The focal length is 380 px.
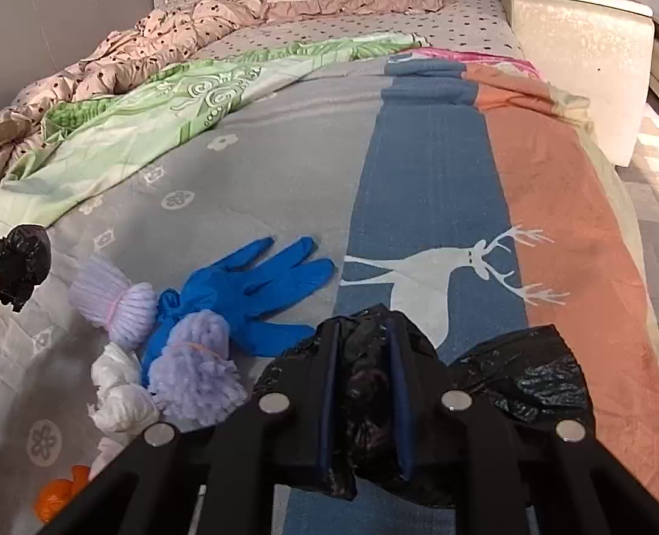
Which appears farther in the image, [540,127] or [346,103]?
[346,103]

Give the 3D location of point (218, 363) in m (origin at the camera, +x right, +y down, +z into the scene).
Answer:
(-0.069, 0.060, 0.221)

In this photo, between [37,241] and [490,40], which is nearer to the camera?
[37,241]

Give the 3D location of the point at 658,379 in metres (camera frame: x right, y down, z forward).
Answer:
(0.212, 0.080, 0.166)

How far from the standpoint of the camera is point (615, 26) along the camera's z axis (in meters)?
0.639

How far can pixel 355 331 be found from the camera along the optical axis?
0.113 m

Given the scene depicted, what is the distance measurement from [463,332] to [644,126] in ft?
5.753

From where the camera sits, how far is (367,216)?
12.51 inches

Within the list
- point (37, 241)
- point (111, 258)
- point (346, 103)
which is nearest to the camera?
point (37, 241)

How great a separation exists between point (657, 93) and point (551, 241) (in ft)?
6.536

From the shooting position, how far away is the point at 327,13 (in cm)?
123.1

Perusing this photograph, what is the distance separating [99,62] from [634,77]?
204.5 cm

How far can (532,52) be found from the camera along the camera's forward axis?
0.809 m

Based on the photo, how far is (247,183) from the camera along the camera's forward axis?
40.8 centimetres

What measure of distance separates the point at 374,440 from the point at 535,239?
0.224 metres

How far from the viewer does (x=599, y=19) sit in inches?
25.65

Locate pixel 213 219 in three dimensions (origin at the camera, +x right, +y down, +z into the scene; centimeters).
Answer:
(-12.2, -4.8, 37.7)

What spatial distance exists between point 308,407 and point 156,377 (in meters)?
0.150

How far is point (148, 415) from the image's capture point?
0.746 feet

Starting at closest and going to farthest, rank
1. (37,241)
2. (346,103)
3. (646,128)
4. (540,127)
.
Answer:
1. (37,241)
2. (540,127)
3. (346,103)
4. (646,128)

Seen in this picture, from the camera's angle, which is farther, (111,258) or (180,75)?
(180,75)

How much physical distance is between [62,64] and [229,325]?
6.633ft

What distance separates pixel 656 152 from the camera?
102.2 cm
